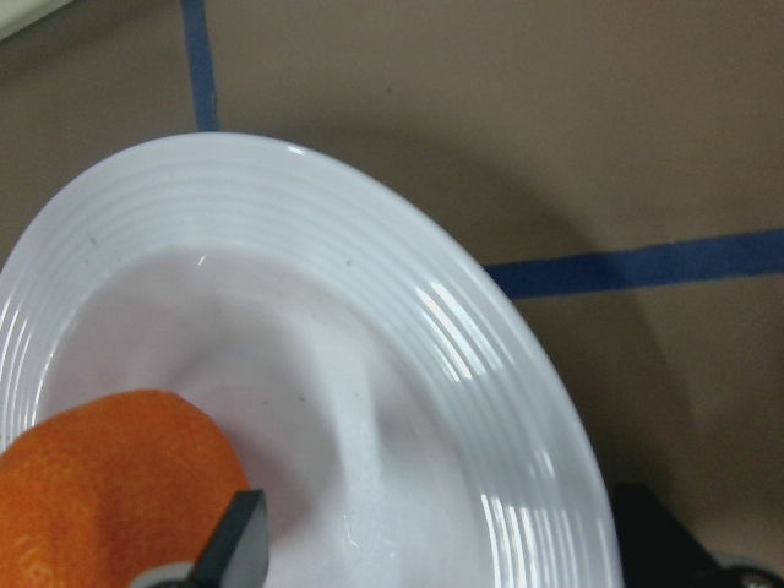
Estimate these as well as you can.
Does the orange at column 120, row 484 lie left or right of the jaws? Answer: Left.
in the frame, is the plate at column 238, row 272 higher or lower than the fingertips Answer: Higher.
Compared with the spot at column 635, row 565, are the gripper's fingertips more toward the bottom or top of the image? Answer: Top.
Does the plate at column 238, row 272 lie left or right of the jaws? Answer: Left.
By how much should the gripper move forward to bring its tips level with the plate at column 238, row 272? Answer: Roughly 12 mm.
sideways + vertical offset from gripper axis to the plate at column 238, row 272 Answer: 57 mm left; 63 mm up.
